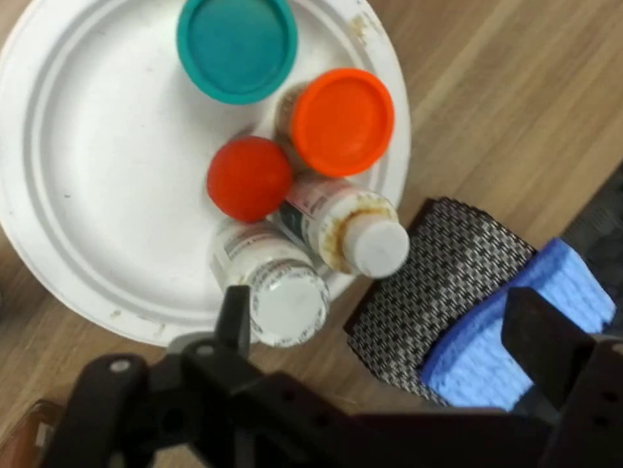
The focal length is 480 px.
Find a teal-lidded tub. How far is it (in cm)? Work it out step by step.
Location: (238, 48)
Edge pixels: (178, 52), (296, 52)
Apparent span = 296 - 178 = 118 px
Physical span ~ 4.9 cm
Depth = focal length * physical span / apparent span = 480 * 4.9 / 118 = 19.9 cm
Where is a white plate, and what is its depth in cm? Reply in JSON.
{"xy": [118, 163], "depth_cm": 24.8}
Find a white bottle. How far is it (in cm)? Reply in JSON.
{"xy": [287, 301], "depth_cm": 21.0}
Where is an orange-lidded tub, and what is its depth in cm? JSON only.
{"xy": [342, 123], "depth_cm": 22.3}
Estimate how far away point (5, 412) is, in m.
0.27
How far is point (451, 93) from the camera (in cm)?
29.9
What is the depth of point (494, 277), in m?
0.28
